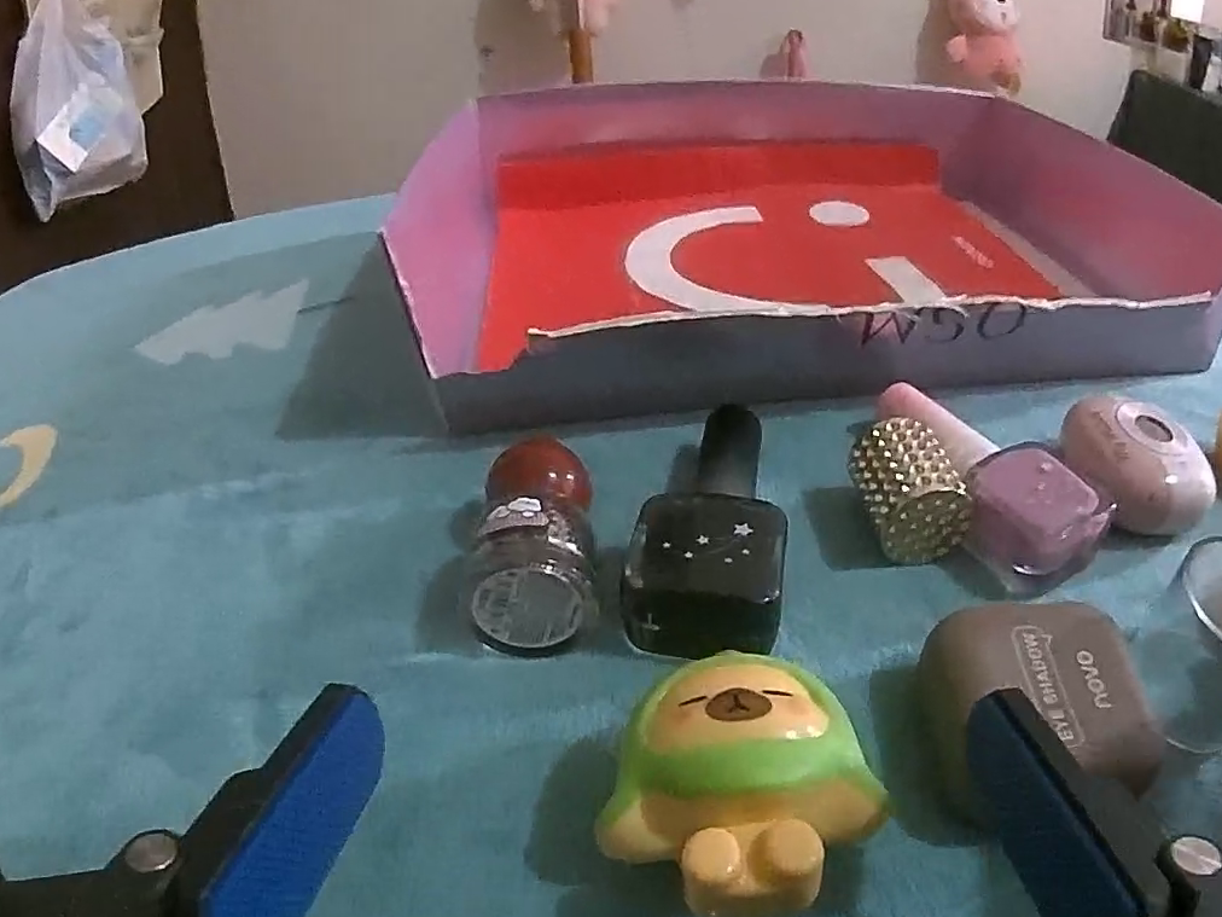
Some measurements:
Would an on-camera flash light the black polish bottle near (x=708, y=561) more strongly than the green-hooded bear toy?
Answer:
No
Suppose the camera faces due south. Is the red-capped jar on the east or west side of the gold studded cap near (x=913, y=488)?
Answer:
East
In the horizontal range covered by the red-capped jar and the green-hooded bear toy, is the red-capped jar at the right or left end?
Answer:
Left
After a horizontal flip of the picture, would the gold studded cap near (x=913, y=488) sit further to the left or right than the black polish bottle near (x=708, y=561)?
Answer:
Left
